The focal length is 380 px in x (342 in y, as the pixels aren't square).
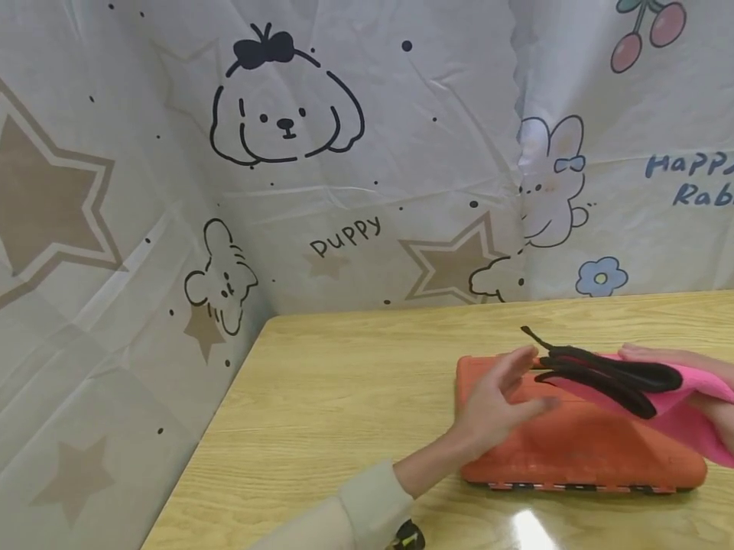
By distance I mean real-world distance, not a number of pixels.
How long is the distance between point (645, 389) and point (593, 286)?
47.2 centimetres

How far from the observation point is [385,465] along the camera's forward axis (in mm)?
361

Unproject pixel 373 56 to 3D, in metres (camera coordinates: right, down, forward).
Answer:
(0.010, -0.328, 0.517)

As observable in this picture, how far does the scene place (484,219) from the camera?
0.63 m

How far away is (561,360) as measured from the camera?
35.6 cm

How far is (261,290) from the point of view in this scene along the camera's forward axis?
815 mm

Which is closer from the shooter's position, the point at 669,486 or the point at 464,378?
the point at 669,486

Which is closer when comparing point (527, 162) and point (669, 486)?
point (669, 486)

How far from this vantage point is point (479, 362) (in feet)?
1.80

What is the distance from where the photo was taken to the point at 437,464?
366mm

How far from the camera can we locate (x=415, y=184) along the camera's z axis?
1.983 feet

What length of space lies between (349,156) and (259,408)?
18.39 inches

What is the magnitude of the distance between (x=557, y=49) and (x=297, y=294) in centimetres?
63.2

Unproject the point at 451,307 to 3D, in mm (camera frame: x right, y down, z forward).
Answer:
(170, 71, 748)

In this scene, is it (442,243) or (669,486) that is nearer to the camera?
(669,486)

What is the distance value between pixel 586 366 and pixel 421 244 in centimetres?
38.8

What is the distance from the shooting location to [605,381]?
11.94 inches

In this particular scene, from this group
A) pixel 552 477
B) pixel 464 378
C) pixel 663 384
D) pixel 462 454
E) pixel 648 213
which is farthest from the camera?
pixel 648 213

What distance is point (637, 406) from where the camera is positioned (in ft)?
0.91

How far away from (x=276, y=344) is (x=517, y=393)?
0.46 m

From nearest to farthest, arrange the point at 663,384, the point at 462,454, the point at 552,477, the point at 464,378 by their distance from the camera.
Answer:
the point at 663,384 → the point at 462,454 → the point at 552,477 → the point at 464,378

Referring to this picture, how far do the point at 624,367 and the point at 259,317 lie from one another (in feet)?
2.26

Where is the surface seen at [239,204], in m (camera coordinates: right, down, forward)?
(-0.218, -0.135, 0.682)
